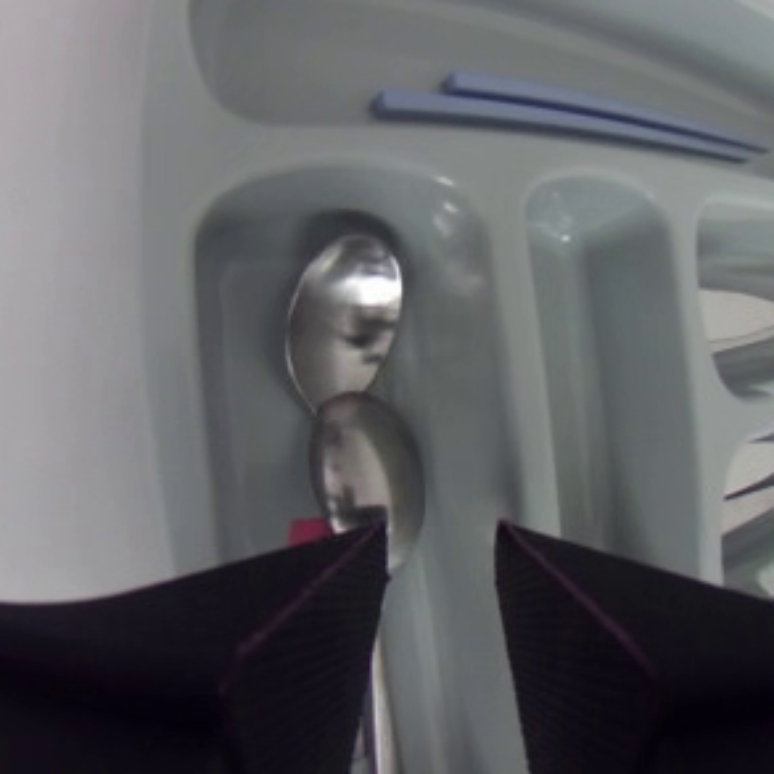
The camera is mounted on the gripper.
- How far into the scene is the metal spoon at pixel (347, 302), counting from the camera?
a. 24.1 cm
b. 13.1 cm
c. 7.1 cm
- b
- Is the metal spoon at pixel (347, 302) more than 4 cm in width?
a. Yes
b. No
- b
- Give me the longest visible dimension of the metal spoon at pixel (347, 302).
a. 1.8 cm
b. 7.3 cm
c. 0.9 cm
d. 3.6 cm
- d
